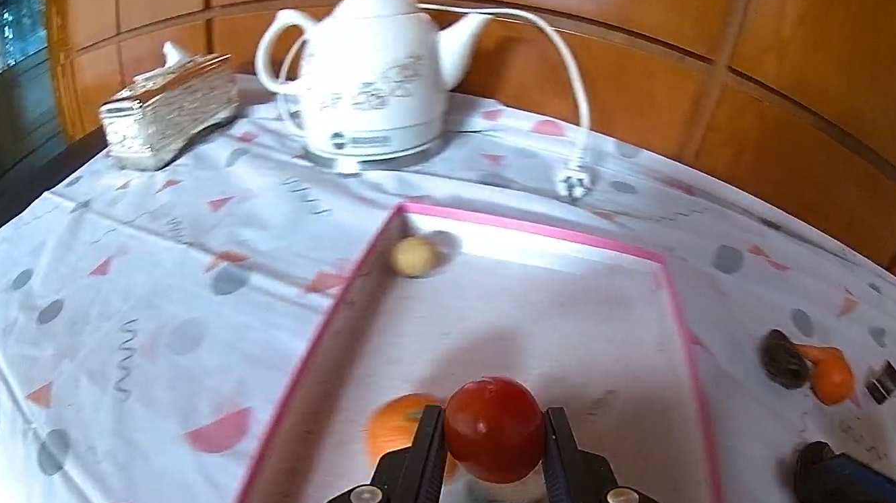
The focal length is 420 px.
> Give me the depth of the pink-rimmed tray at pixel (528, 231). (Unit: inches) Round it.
11 in.
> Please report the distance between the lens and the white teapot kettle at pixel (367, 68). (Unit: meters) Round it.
0.30 m.
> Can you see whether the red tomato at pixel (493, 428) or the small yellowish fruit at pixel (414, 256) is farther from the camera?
The small yellowish fruit.
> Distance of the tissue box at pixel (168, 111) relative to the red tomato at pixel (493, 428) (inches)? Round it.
20 in.
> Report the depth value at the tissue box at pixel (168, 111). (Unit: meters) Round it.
0.33 m.
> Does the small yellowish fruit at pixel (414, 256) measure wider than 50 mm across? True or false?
False.
